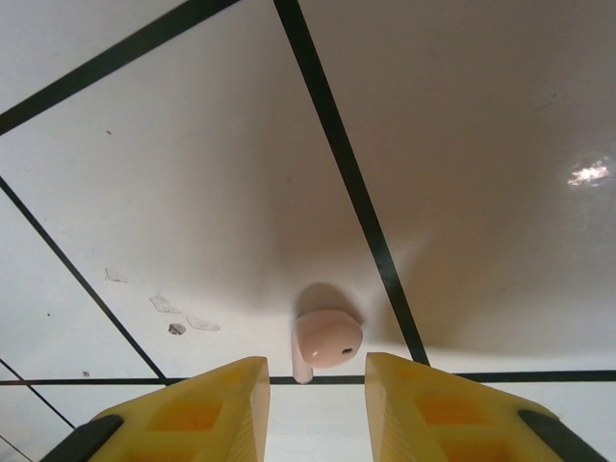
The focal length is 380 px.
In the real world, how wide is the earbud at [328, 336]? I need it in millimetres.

Probably around 15 mm.

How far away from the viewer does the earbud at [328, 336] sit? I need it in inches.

3.6 in, roughly.

